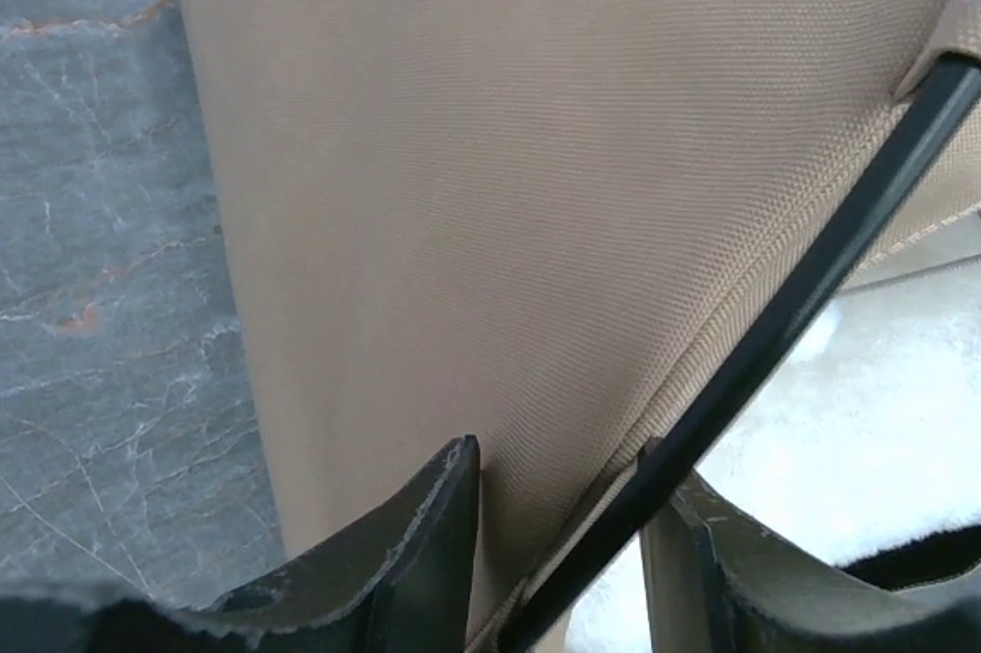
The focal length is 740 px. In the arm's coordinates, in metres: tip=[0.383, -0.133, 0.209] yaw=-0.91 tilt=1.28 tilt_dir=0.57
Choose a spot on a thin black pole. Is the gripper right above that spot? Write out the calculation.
Thin black pole: at (956, 82)
Where the gripper would land: (558, 454)
Offset right in the image: about 0.023 m
Offset up in the image: about 0.024 m
Image right, in the arm's axes = (cos(yaw), sin(yaw)) = (cos(-0.91), sin(-0.91)) = (0.614, -0.790)
Image up, in the arm's axes = (-sin(yaw), cos(yaw)) = (0.790, 0.614)
Move = offset right * image right + offset up * image up = 0.023 * (0.614, -0.790) + 0.024 * (0.790, 0.614) = (0.033, -0.003) m
Goal = tip + move = (0.383, -0.133) + (0.033, -0.003) = (0.416, -0.136) m
Length of the move = sqrt(0.033^2 + (-0.003)^2) = 0.033 m
Lined up (within 0.02 m)? 0.033 >= 0.02, so no
